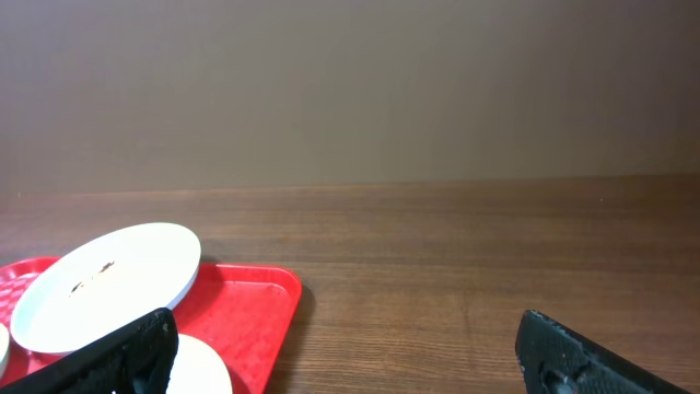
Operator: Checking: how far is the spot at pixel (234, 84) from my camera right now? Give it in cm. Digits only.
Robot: 56.2
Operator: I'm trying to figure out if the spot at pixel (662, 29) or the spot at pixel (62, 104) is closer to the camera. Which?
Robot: spot at pixel (662, 29)
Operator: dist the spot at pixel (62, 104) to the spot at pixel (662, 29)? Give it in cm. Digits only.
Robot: 92.9
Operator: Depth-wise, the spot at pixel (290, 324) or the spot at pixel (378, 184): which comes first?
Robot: spot at pixel (290, 324)
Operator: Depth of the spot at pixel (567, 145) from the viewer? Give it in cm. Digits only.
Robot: 54.6
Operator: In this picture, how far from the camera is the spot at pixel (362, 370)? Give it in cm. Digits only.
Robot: 28.9
